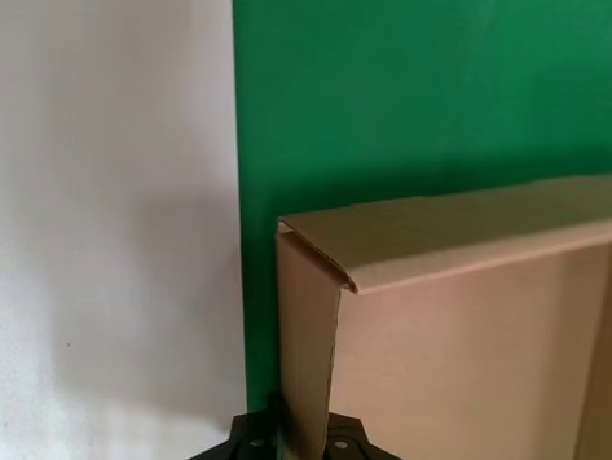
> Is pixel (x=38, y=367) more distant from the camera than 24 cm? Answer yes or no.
no
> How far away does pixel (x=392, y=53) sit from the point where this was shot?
15.7 cm
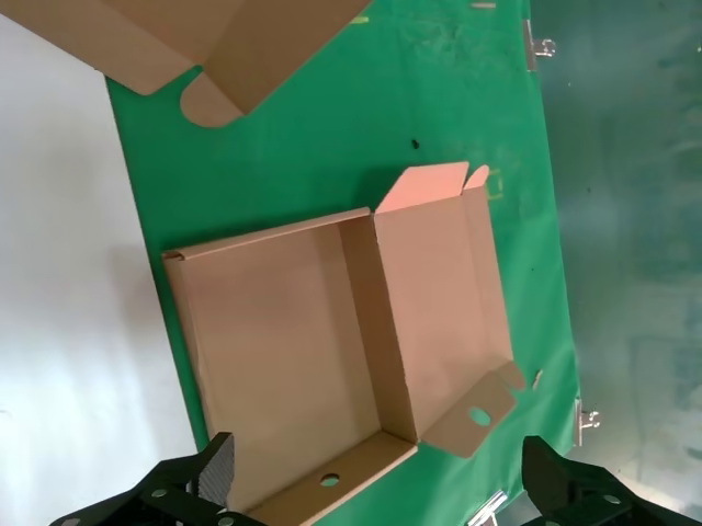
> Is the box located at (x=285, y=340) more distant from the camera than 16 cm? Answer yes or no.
yes
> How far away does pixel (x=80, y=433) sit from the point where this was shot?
28.0 cm
